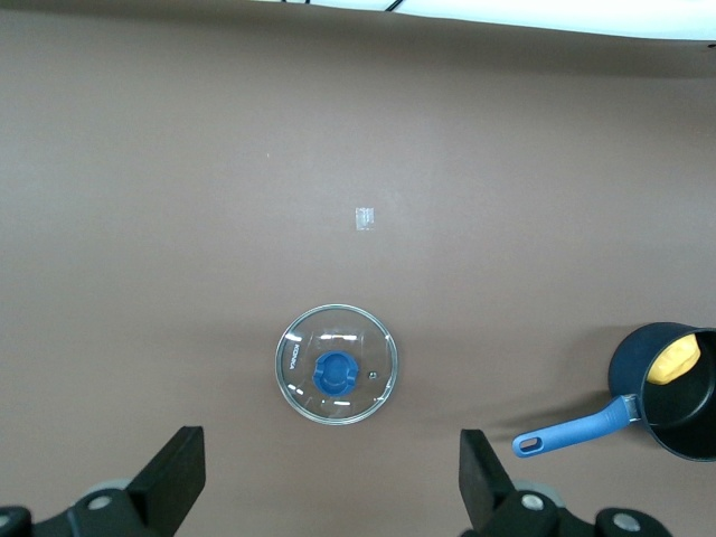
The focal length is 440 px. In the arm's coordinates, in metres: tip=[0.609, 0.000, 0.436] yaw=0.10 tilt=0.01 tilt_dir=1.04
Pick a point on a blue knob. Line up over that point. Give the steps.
Blue knob: pixel (337, 368)
Spot straight below the gripper: (353, 291)
Gap right in the picture: about -0.023 m
Gap up in the picture: about -0.095 m
Picture right, in the arm's axes = (cos(yaw), sin(yaw)) = (cos(0.10), sin(0.10)) = (0.995, 0.100)
Picture up, in the arm's axes = (-sin(yaw), cos(yaw)) = (-0.100, 0.995)
Move = gap right * picture right + gap up * picture up = -0.023 * (0.995, 0.100) + (-0.095) * (-0.100, 0.995) = (-0.013, -0.097) m
New position = tip + move = (0.609, 0.000) + (-0.013, -0.097) = (0.596, -0.097) m
Distance to move = sqrt((-0.013)^2 + (-0.097)^2) = 0.098 m
Lined up before moving (within 0.02 m)? 0.098 >= 0.02, so no
